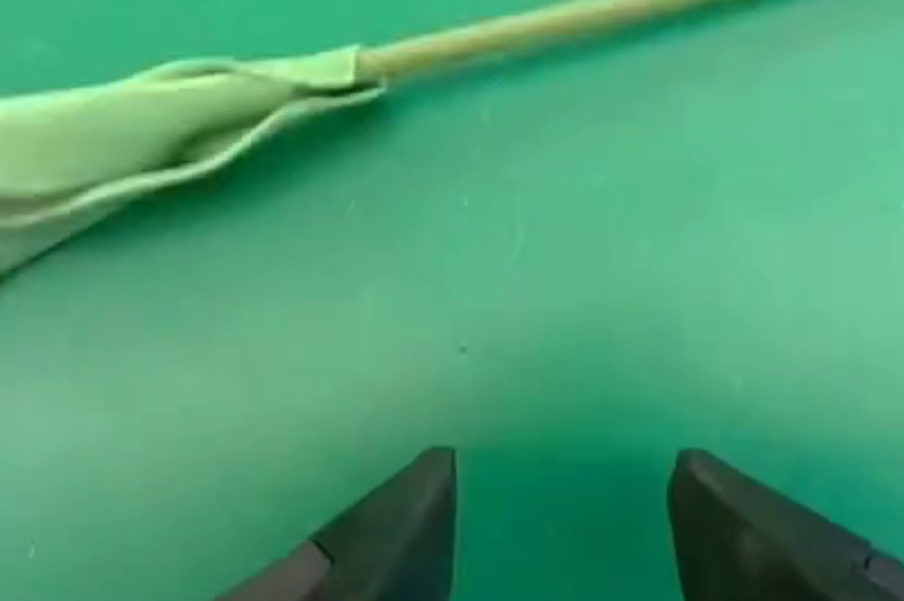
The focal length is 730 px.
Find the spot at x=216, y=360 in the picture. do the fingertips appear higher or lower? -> Lower
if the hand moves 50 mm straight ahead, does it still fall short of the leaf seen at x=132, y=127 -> No
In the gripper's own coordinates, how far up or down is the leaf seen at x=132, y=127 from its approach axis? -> 50 mm up
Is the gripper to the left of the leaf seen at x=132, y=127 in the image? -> No
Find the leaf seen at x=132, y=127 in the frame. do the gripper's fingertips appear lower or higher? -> Lower
